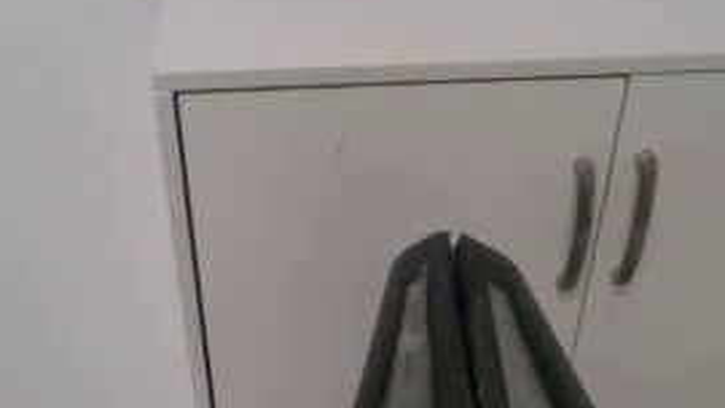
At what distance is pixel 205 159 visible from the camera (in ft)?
1.459

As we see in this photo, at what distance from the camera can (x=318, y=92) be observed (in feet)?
1.439

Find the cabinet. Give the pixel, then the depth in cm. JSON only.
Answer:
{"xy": [602, 159], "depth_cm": 49.0}

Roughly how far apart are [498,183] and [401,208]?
55 mm

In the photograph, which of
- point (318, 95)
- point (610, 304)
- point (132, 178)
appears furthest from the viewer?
point (132, 178)

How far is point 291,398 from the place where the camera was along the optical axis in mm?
536

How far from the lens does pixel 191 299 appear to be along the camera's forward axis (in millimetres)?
475

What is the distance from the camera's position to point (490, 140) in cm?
47.1

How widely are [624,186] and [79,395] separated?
60.0cm

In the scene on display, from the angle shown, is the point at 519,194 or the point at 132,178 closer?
the point at 519,194

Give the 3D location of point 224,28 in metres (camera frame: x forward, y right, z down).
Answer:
(0.471, -0.071, -0.090)

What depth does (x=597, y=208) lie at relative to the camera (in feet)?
1.662

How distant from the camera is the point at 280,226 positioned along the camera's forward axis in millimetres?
472

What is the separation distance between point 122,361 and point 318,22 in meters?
0.494

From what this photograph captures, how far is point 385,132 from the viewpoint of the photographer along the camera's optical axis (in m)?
0.457

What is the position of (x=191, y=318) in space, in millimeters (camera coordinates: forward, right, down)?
(481, -93, 63)

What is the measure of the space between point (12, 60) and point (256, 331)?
0.333m

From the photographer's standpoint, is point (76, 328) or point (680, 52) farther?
point (76, 328)
